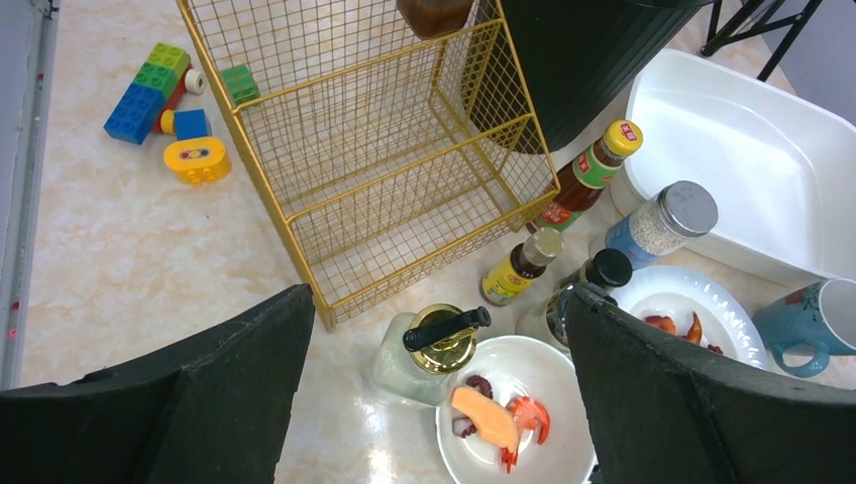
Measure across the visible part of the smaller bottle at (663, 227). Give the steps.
Physical size ≈ 5.5 cm
Edge pixels: (645, 203), (678, 248)
Size in pixels = √((678 − 645)² + (248 − 203)²) = 56 px
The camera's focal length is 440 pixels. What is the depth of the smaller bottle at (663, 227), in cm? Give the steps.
Depth = focal length × physical size / size in pixels = 440 × 5.5 / 56 = 43.2 cm
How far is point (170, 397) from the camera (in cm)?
7.2
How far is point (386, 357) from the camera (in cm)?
28.1
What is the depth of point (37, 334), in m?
0.414
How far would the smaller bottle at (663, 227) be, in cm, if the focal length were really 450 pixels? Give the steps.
Depth = focal length × physical size / size in pixels = 450 × 5.5 / 56 = 44.2 cm
